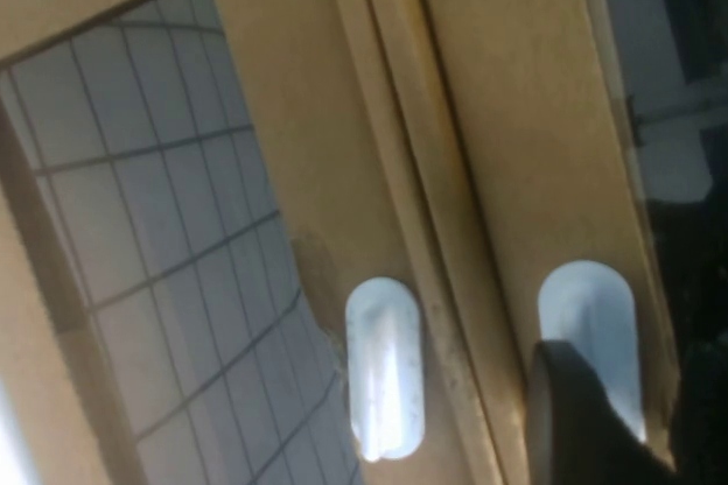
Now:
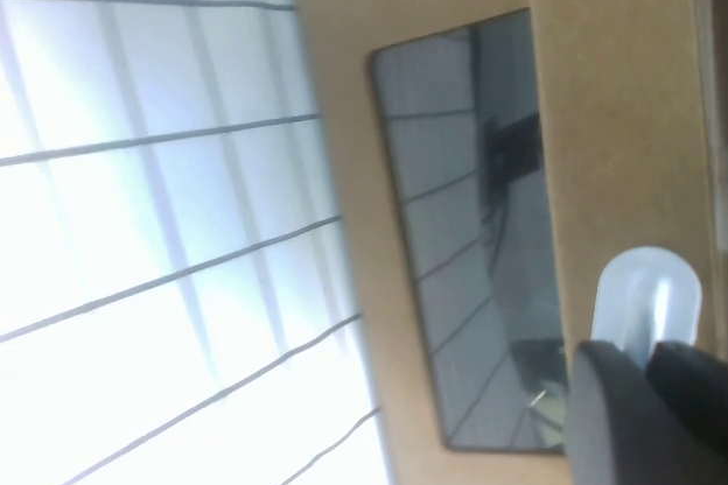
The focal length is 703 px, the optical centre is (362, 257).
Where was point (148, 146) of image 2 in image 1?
out of view
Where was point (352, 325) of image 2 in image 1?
out of view
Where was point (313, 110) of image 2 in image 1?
out of view
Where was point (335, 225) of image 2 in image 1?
out of view
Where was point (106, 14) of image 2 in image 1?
out of view
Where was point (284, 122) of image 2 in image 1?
out of view
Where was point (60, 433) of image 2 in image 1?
out of view
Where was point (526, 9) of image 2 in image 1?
out of view
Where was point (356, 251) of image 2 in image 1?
[19, 405]
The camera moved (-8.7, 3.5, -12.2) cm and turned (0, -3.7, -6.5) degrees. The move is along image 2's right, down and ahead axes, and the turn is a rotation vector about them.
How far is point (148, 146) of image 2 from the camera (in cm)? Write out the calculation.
Same point in image 1: out of view, so can't triangulate
Depth ≈ 25.6 cm
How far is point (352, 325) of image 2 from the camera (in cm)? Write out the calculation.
Same point in image 1: out of view, so can't triangulate
Depth ≈ 34.3 cm
